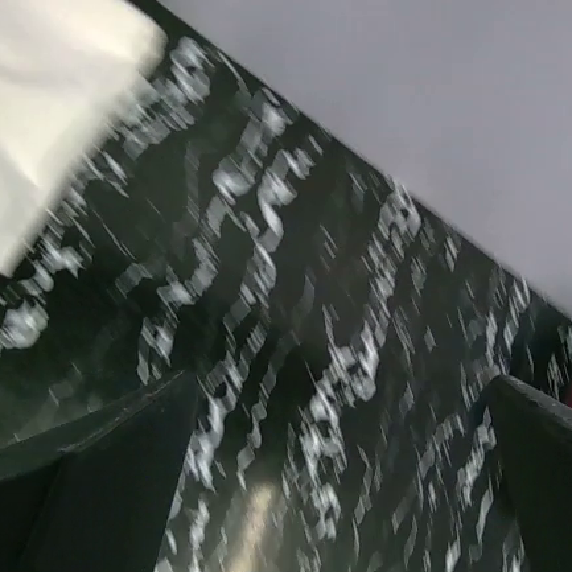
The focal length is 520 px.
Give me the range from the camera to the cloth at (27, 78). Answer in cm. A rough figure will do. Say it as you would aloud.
Thirty-three centimetres.
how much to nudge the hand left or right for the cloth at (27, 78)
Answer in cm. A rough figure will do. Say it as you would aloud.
Left twenty-one centimetres.
